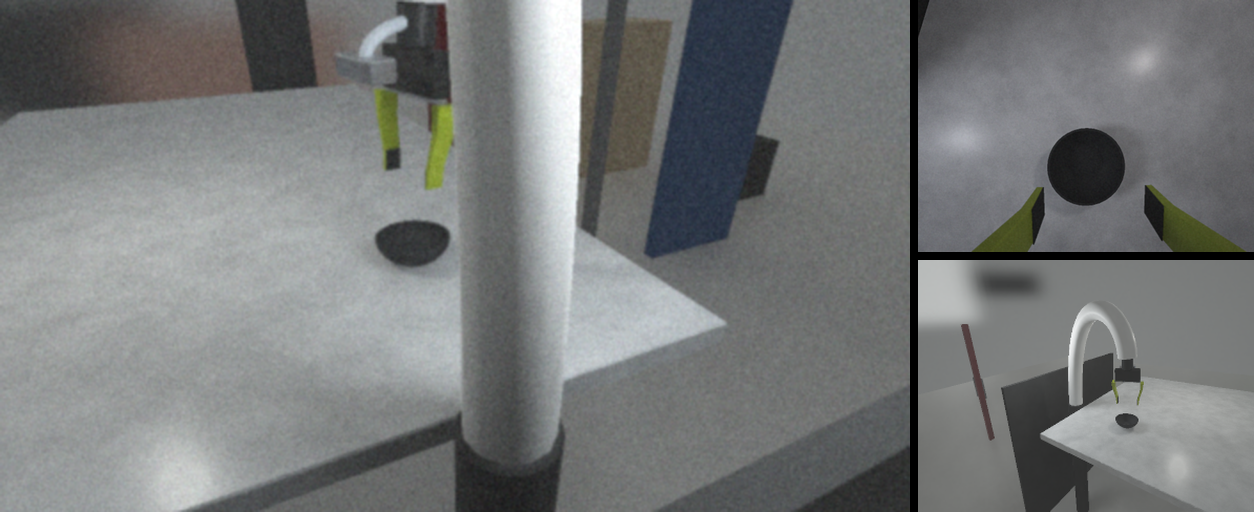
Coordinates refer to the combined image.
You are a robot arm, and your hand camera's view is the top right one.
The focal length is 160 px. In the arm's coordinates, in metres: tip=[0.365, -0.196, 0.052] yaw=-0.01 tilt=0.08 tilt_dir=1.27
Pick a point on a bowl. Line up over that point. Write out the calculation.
Bowl: pixel (1086, 167)
Going straight down, the gripper lands at: (1087, 164)
Offset right in the image ≈ -0.001 m
Offset up in the image ≈ -0.003 m
Image right, in the arm's axes = (cos(yaw), sin(yaw)) = (cos(-0.01), sin(-0.01)) = (1.000, -0.010)
Image up, in the arm's axes = (-sin(yaw), cos(yaw)) = (0.010, 1.000)
Move = offset right × image right + offset up × image up = -0.001 × (1.000, -0.010) + (-0.003) × (0.010, 1.000) = (-0.001, -0.003) m
Target = tip + move = (0.365, -0.196) + (-0.001, -0.003) = (0.364, -0.199) m
Distance to move = √((-0.001)² + (-0.003)²) = 0.003 m
Lined up already (within 0.02 m)? 0.003 < 0.02, so yes
